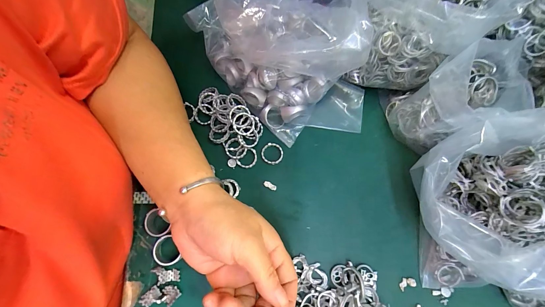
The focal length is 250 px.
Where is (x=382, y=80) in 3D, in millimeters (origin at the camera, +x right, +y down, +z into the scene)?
(115, -77, 261)

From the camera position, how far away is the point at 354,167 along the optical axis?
27.5 centimetres

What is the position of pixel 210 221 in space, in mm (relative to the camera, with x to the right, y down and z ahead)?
(-46, 49, 182)

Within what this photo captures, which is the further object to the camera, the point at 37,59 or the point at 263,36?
the point at 263,36

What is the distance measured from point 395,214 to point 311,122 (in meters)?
0.133

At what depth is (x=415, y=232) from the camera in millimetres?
257

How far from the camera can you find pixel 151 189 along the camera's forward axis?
0.695ft

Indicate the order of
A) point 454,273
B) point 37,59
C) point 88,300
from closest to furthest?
point 37,59 < point 88,300 < point 454,273

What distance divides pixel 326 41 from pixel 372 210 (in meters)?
0.174

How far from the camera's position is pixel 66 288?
0.180 m

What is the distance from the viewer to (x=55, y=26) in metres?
0.156

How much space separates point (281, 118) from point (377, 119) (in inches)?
4.47

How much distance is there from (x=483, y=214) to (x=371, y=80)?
15.7cm

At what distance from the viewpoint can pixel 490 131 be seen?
194mm

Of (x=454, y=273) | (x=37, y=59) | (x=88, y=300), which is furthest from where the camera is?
(x=454, y=273)

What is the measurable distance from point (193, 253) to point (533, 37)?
37.1cm

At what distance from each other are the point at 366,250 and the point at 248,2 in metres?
0.277

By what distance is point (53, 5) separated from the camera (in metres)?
0.153

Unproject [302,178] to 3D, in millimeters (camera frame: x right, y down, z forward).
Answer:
(33, 27, 273)

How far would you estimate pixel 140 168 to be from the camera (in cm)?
21.8

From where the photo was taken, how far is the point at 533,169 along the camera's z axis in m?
0.175

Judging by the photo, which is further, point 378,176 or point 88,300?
point 378,176
